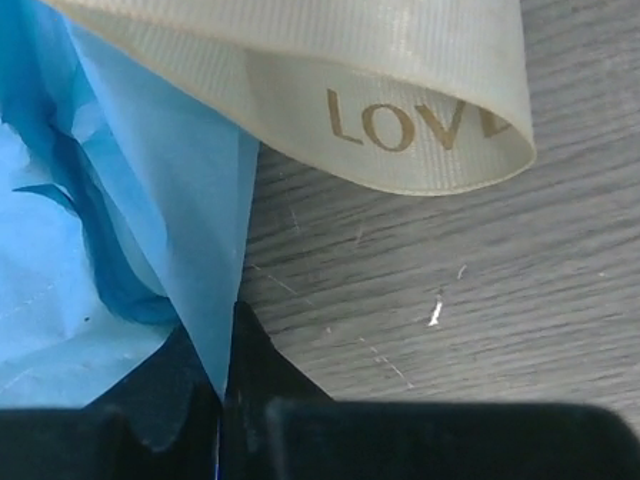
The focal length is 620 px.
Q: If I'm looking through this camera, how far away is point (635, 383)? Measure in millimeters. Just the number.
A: 156
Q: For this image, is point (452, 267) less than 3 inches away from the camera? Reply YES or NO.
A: NO.
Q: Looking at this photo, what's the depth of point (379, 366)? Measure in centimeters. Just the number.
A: 15.8
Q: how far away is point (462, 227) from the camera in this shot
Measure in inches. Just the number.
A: 5.6
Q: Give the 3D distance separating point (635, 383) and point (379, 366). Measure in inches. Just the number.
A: 2.3
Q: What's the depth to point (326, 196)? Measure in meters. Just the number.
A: 0.139
